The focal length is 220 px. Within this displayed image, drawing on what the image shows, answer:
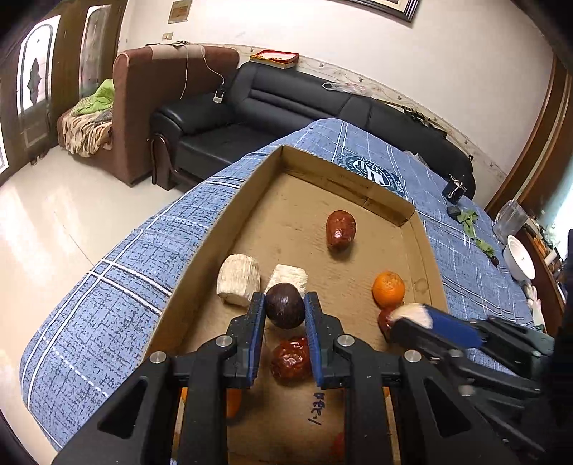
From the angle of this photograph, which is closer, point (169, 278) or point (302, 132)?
point (169, 278)

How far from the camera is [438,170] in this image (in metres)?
1.104

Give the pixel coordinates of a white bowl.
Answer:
(519, 258)

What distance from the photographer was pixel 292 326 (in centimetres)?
11.3

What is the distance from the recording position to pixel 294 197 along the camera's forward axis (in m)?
0.247

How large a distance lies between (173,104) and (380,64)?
1376mm

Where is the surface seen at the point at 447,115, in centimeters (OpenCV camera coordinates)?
(114.2, -88.5, 104.0)

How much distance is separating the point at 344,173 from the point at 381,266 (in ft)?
0.406

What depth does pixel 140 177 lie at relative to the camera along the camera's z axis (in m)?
1.246

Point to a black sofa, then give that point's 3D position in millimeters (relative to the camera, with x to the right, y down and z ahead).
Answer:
[272, 107], at (-82, -856, 1230)

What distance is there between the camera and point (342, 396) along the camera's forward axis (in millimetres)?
119

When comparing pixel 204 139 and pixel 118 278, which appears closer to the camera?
pixel 118 278

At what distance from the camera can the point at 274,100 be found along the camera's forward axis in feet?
4.006

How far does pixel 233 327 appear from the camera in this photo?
0.086 metres

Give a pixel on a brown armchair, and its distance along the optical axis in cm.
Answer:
(158, 107), 99.1 cm

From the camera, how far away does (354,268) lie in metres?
0.201

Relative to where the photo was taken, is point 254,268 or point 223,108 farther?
point 223,108

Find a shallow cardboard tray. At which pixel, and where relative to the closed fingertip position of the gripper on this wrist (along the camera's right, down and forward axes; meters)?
[229,211], offset (-0.041, -0.057, 0.030)

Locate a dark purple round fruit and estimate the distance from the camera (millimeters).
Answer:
[285,306], 109 millimeters

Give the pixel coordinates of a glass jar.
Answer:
(510, 218)

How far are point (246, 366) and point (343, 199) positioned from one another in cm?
24.9

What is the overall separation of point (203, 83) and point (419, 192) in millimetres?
1476

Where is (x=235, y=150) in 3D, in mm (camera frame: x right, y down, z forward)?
(-261, -472, 1055)
